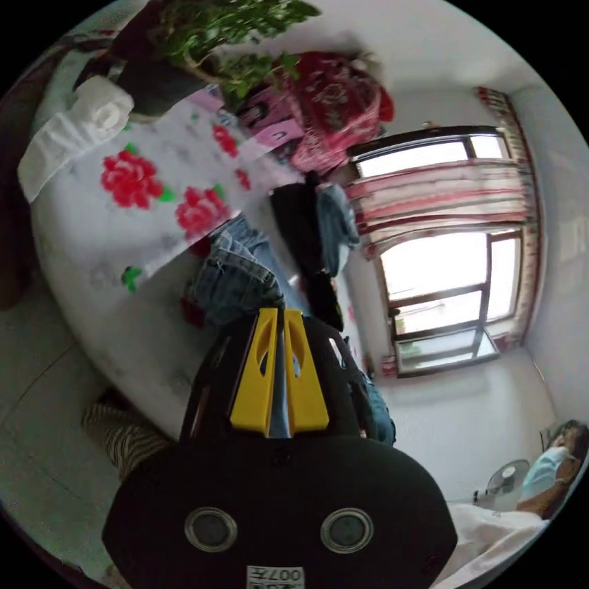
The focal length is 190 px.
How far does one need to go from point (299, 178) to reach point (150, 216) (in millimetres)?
1280

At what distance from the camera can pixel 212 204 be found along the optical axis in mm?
417

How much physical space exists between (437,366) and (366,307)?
54.21 inches

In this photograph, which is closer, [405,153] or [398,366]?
[405,153]

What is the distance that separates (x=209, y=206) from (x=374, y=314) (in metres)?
2.241

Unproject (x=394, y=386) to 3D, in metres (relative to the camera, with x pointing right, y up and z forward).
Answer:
(1.389, -1.234, 2.264)

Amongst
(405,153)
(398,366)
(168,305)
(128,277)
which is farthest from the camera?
(398,366)

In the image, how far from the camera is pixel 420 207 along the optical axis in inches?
66.40

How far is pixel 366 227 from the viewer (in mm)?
1843

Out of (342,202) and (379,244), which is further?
(379,244)

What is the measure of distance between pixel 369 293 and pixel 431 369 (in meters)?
1.431

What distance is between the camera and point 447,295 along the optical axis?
6.730 ft

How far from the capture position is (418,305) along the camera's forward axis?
226.0cm

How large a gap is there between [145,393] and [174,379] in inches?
2.08

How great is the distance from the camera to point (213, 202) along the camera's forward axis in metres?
0.421

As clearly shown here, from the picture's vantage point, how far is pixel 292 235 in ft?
2.496

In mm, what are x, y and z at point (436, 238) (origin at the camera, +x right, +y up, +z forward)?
(1669, 676, 1876)

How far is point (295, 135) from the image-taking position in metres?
0.757

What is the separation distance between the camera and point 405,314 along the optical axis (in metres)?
2.369

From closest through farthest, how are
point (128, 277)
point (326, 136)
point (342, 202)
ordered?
point (128, 277), point (342, 202), point (326, 136)

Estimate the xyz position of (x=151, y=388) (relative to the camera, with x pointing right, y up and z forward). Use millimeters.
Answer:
(-205, -132, 206)

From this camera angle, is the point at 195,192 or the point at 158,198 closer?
the point at 158,198

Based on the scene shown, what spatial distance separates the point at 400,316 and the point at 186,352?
2682 millimetres
